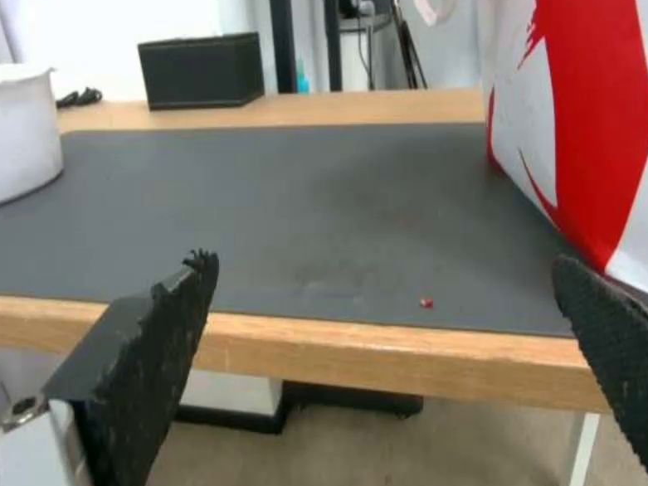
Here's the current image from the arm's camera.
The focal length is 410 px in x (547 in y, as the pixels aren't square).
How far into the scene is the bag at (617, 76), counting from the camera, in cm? 19.6 cm, roughly.
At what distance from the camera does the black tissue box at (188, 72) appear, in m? Around 0.774 m.
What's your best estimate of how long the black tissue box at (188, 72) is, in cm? It's about 22.6 cm long.
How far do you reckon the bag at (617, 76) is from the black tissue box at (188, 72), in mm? Around 761 mm.
